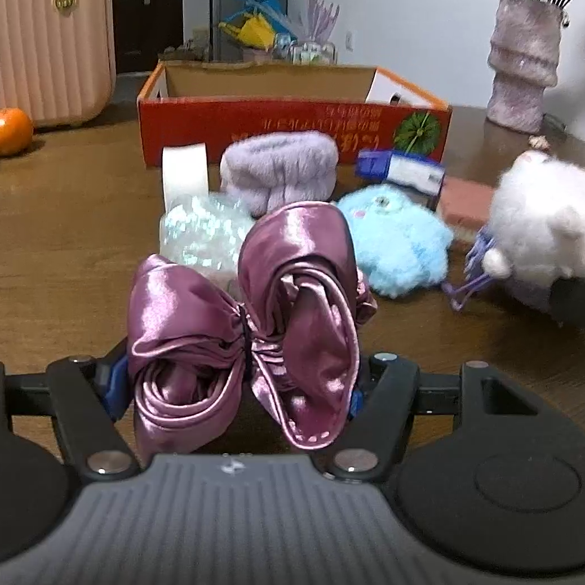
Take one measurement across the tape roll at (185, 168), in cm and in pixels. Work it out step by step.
Physical size ≈ 3.1 cm
Edges: (162, 179), (208, 174)
Size in the image = √((208 - 162)² + (179 - 174)²) = 46 px
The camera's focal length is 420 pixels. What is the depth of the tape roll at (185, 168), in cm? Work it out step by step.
Distance = focal length · physical size / size in the image = 420 · 3.1 / 46 = 28.3 cm
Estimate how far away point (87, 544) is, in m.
0.040
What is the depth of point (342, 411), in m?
0.108
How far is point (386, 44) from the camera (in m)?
1.460
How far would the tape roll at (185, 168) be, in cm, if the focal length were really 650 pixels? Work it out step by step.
Distance = focal length · physical size / size in the image = 650 · 3.1 / 46 = 43.8 cm
